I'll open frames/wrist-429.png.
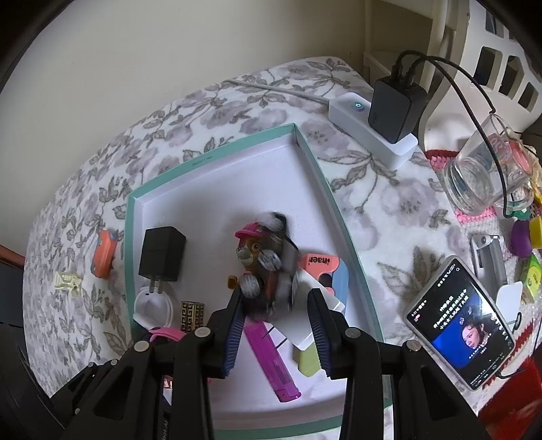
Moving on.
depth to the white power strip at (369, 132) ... 0.19 meters.
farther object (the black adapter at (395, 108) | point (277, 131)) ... Point (277, 131).
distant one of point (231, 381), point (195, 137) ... Point (195, 137).
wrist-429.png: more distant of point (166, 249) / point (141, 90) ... Point (141, 90).
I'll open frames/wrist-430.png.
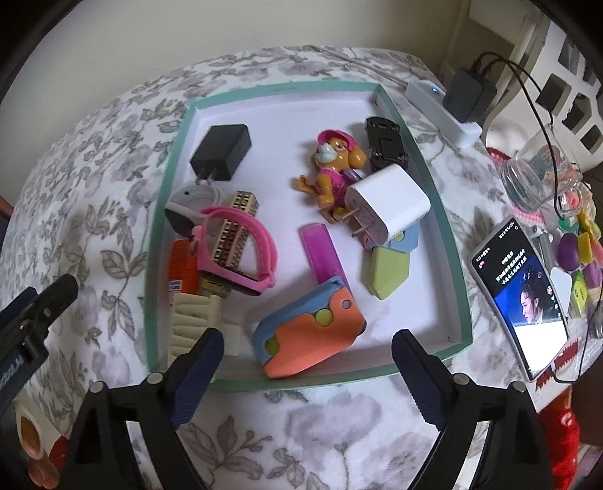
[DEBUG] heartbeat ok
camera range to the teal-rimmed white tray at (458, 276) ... 0.14 meters.
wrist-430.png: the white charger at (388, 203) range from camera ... 0.13 meters.
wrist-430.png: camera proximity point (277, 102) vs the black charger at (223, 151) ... The black charger at (223, 151).
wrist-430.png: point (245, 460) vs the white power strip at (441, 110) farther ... The white power strip at (441, 110).
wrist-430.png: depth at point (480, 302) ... 0.16 meters.
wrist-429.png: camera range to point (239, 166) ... 0.24 meters.
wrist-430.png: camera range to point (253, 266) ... 0.17 meters.
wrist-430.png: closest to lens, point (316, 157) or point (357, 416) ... Point (357, 416).
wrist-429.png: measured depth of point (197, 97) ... 0.32 meters.
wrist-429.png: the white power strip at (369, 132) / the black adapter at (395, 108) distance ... 0.05 meters.
